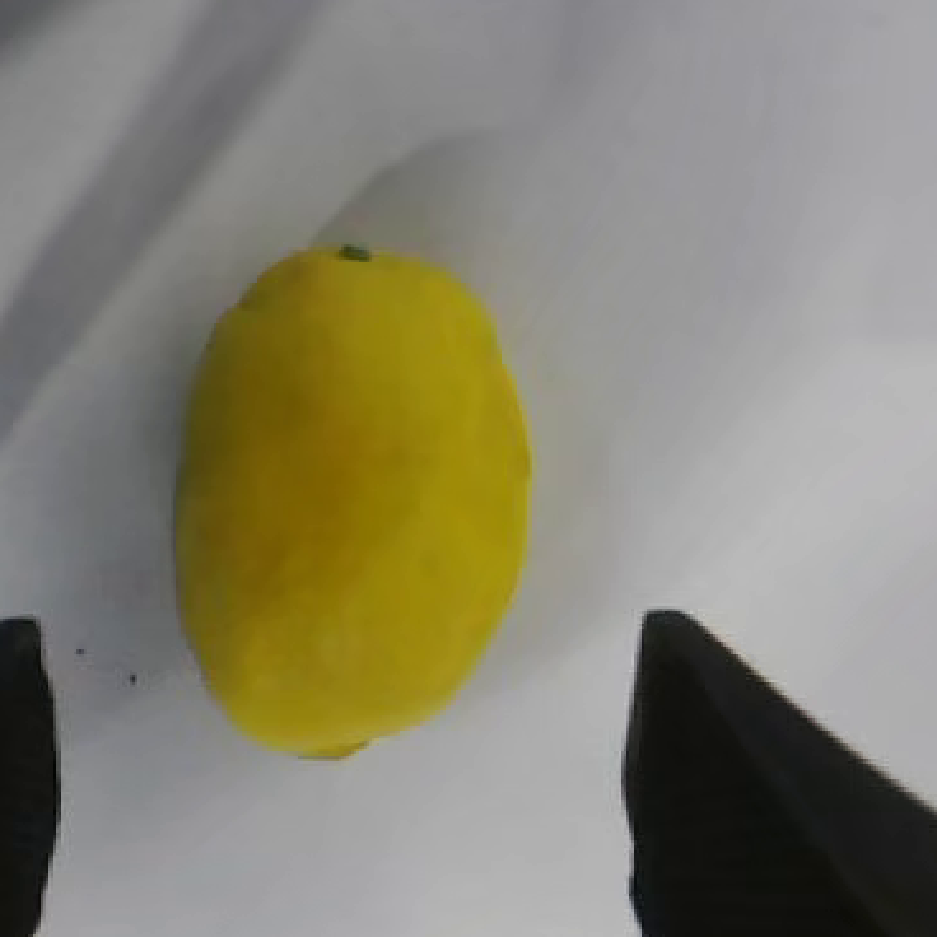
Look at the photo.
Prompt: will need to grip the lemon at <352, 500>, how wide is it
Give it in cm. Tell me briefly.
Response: The lemon at <352, 500> measures 5.1 centimeters across.

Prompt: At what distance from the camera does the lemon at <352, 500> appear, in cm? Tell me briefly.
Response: From where the picture was taken, the lemon at <352, 500> is about 16.2 centimeters away.

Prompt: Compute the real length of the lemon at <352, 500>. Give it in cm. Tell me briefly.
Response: Measured end to end, the lemon at <352, 500> is approximately 7.4 centimeters.

